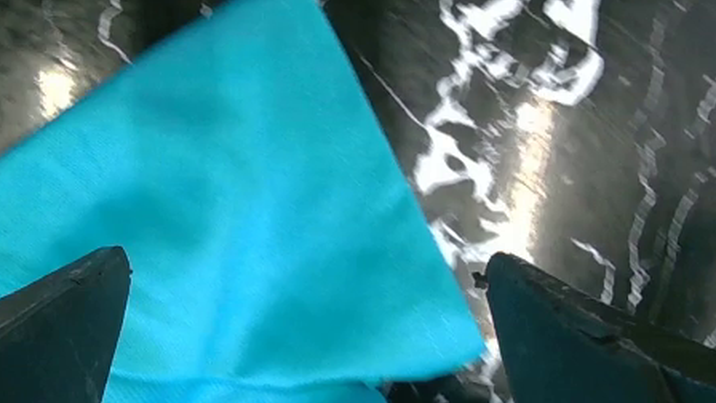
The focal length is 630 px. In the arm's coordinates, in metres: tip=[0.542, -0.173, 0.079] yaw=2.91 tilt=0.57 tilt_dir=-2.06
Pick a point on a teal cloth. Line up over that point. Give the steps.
Teal cloth: at (230, 157)
Where the gripper would land: (283, 188)
Gap right in the image: about -0.016 m
Gap up in the image: about 0.011 m
Image right, in the arm's axes = (cos(yaw), sin(yaw)) = (cos(2.91), sin(2.91)) = (-0.973, 0.230)
Image up, in the arm's axes = (-sin(yaw), cos(yaw)) = (-0.230, -0.973)
Move = gap right * image right + gap up * image up = -0.016 * (-0.973, 0.230) + 0.011 * (-0.230, -0.973) = (0.013, -0.014) m
Goal = tip + move = (0.542, -0.173) + (0.013, -0.014) = (0.555, -0.187) m
Length of the move = sqrt(0.013^2 + (-0.014)^2) = 0.019 m
Already lined up (within 0.02 m)? 0.019 < 0.02, so yes
